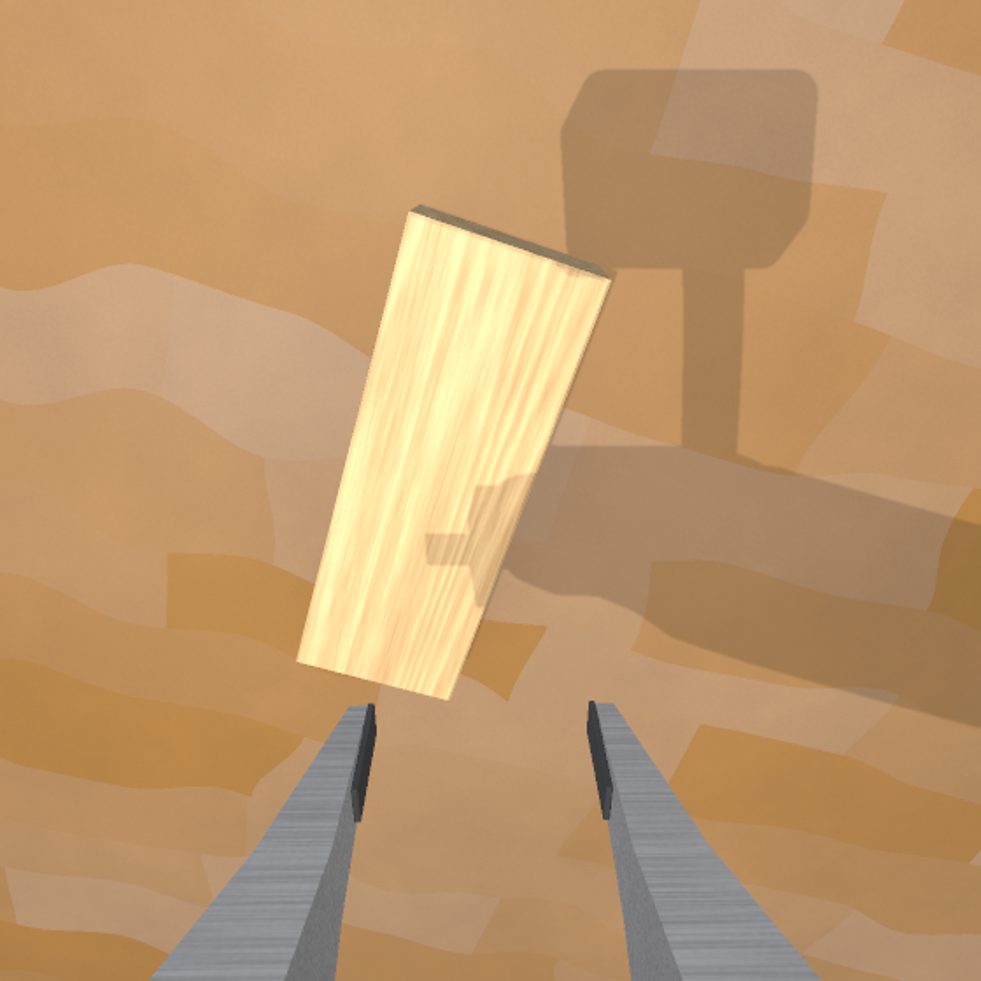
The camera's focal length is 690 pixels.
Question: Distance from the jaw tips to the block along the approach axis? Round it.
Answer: The block is 8 cm ahead.

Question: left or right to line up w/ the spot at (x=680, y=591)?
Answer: Right.

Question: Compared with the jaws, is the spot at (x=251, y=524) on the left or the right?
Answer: Hmm, left.

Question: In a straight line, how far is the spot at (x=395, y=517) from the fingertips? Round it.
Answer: 8 cm from the fingertips.

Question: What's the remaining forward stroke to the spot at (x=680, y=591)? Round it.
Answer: Roughly 10 cm.

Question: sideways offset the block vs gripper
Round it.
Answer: About 1 cm to the left.

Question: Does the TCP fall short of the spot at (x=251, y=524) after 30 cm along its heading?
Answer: no

